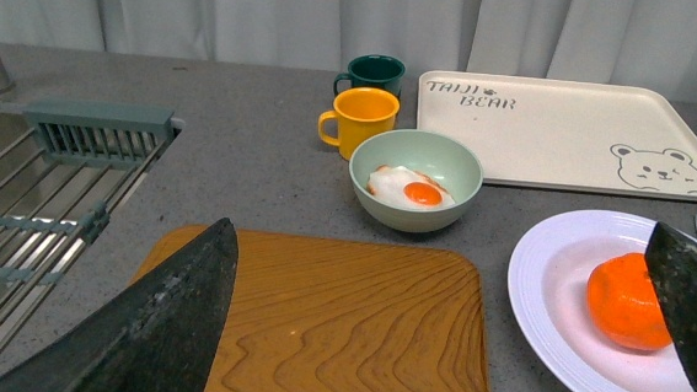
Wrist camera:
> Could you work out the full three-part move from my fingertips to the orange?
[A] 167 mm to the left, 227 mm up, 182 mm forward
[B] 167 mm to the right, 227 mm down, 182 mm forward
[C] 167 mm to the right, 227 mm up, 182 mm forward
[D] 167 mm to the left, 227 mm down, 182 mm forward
B
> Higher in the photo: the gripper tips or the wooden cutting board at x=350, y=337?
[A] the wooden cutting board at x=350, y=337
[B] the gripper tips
B
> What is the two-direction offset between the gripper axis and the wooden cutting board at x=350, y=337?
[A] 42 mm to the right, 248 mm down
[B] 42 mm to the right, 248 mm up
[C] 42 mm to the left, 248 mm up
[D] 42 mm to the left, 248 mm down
D
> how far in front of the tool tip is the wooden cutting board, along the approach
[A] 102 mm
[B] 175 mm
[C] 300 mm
B
